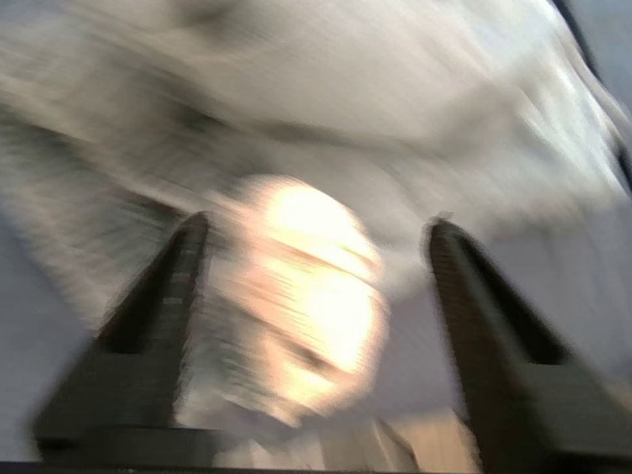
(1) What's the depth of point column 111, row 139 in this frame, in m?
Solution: 0.211 metres.
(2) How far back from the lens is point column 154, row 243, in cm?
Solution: 21.4 centimetres.
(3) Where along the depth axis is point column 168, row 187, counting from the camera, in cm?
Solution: 22.3 centimetres.
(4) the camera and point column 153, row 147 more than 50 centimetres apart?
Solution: Nope.
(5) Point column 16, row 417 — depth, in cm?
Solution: 17.3 centimetres.
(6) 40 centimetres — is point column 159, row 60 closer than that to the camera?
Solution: Yep.
